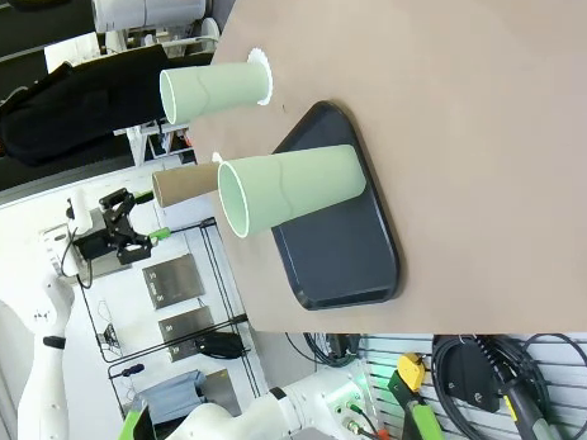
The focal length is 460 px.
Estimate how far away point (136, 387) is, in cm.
395.3
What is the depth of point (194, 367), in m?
4.13
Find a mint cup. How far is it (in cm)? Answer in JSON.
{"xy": [265, 192], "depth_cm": 47.0}
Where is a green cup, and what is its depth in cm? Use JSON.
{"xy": [195, 90], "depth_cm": 62.7}
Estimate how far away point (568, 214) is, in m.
0.29
